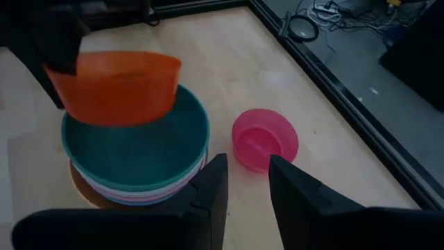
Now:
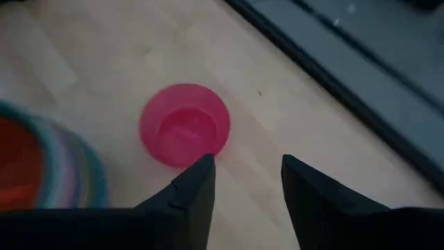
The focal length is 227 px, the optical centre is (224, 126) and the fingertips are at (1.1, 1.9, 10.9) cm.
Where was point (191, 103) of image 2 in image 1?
[264, 124]
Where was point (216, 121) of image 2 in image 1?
[281, 143]
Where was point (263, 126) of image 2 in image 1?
[315, 157]
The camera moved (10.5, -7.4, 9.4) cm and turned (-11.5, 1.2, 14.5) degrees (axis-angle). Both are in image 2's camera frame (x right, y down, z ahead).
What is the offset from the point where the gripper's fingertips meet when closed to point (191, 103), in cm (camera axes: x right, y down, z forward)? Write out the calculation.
In image 1: (264, 124)
Lens distortion: small
With the camera's turn undone = (264, 124) rotated by (11.5, -1.2, -14.5) degrees = (252, 69)
Parallax in x = 252 - 191 = 61 px
Pixels from centre = 252 - 224 = 28 px
Depth = (focal length · move right - pixels from centre · move ahead) / parallax = (227 · 10.5 - 28 · 9.4) / 61 = (2383.5 - 263.2) / 61 = 2120.3 / 61 = 34.8 cm
Right of the camera = (x - centre x) · depth / focal length = (191 - 224) · 34.8 / 227 = -5.1 cm
Down from the camera = (y - centre y) · depth / focal length = (103 - 126) · 34.8 / 227 = -3.5 cm
Offset = (right, down, depth) - fingertips = (-5.1, -3.5, 34.8) - (1.1, 1.9, 10.9) = (-6.2, -5.4, 23.9) cm
Between the fingers? no
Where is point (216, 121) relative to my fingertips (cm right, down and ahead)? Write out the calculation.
In image 1: (281, 143)
Lens distortion: small
With the camera's turn undone = (281, 143) rotated by (11.5, -1.2, -14.5) degrees = (273, 83)
Parallax in x = 273 - 216 = 57 px
Pixels from centre = 273 - 224 = 49 px
Depth = (focal length · move right - pixels from centre · move ahead) / parallax = (227 · 10.5 - 49 · 9.4) / 57 = (2383.5 - 460.6) / 57 = 1922.9 / 57 = 33.7 cm
Right of the camera = (x - centre x) · depth / focal length = (216 - 224) · 33.7 / 227 = -1.2 cm
Down from the camera = (y - centre y) · depth / focal length = (121 - 126) · 33.7 / 227 = -0.7 cm
Offset = (right, down, depth) - fingertips = (-1.2, -0.7, 33.7) - (1.1, 1.9, 10.9) = (-2.3, -2.6, 22.8) cm
Between the fingers? no
